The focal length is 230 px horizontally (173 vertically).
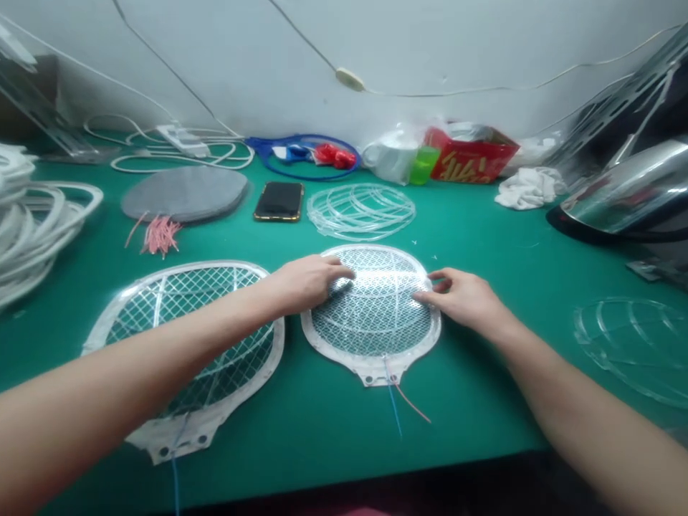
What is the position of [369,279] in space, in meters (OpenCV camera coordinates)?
(0.037, 0.041, 0.322)

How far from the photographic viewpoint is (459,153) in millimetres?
506

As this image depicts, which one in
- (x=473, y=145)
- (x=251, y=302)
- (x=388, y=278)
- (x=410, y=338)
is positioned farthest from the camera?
(x=473, y=145)

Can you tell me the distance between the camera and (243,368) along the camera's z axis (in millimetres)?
234

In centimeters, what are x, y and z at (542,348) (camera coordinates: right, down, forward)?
(17.9, 10.8, 18.6)

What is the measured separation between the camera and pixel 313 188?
1.556 ft

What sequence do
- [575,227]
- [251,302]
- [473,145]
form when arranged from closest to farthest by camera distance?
[251,302] → [575,227] → [473,145]

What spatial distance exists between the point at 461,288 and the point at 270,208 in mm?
889

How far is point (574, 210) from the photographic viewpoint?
43.4cm

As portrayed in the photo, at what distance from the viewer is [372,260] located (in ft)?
1.146

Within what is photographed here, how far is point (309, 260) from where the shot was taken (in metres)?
0.251

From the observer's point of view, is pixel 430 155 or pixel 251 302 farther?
pixel 430 155

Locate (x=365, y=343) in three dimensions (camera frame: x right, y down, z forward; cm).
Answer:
(2.5, 13.0, 25.5)

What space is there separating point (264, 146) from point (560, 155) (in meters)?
0.758

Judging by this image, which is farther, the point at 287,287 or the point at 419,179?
the point at 419,179

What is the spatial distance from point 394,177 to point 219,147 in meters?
0.502

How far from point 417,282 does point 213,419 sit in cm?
28.5

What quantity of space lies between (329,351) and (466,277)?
0.615 ft

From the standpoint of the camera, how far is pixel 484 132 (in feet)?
1.667

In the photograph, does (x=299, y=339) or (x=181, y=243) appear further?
(x=181, y=243)

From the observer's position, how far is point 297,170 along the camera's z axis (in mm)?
545

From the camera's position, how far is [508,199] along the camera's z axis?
0.496 m

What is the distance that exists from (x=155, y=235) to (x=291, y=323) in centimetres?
25.9
